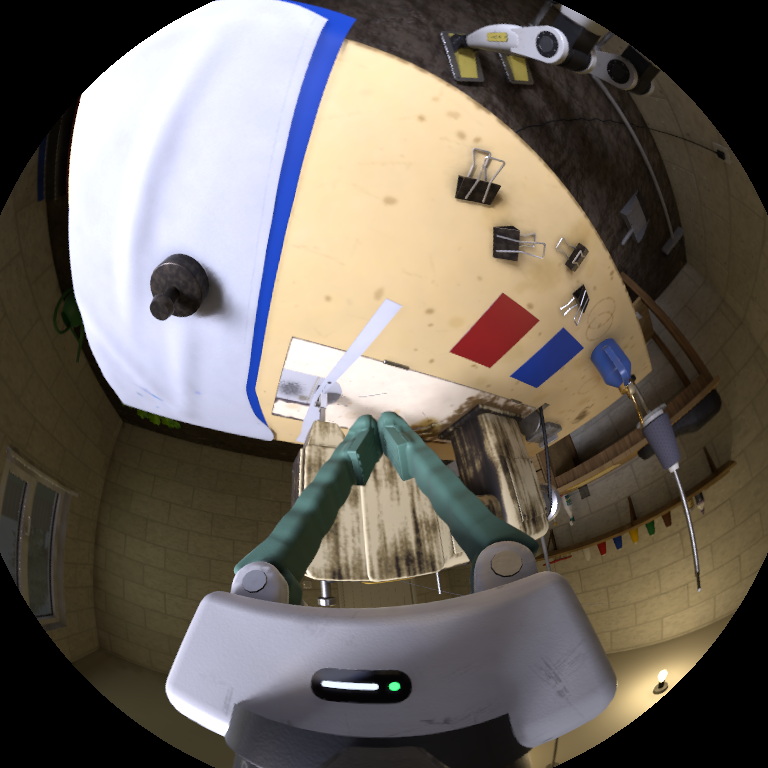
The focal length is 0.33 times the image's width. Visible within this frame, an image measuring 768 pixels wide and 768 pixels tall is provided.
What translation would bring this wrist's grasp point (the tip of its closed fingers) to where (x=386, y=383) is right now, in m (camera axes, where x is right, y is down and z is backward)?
(0.006, -0.035, -0.171)

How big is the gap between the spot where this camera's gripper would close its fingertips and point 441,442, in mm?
387

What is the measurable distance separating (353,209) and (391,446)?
0.579ft

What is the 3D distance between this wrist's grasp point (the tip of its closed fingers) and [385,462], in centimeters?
12.5

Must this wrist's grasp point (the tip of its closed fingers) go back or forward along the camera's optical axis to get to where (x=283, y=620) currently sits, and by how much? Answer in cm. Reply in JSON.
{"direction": "back", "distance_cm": 13.7}

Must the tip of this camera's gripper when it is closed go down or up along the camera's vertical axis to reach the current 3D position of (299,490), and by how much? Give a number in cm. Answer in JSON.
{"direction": "down", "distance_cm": 7.1}

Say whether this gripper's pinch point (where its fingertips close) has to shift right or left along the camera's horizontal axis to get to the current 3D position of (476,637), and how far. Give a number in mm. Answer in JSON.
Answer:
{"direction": "right", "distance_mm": 21}

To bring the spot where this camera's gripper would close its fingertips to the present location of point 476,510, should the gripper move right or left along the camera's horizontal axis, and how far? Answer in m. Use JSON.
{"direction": "right", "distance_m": 0.036}

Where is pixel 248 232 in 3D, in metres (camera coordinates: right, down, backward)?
(-0.112, -0.125, -0.162)

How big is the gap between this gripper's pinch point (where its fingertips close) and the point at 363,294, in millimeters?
134

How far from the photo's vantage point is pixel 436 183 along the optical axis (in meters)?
0.150

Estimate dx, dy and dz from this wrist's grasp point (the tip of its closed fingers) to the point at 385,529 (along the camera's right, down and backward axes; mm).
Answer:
(4, 117, -59)

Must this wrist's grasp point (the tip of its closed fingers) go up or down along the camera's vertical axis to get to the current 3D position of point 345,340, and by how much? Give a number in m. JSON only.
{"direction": "up", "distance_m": 0.082}

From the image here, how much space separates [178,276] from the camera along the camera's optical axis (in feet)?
0.517

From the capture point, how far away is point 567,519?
150.1 centimetres

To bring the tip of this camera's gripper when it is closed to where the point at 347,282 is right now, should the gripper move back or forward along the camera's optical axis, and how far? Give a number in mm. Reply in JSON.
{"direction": "forward", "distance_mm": 45}

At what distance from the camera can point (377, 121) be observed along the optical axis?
108 mm

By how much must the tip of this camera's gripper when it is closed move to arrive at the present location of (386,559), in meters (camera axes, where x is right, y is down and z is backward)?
(0.005, 0.142, -0.038)

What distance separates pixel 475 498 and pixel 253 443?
2.432 metres

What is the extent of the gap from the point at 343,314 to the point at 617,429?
2179 millimetres
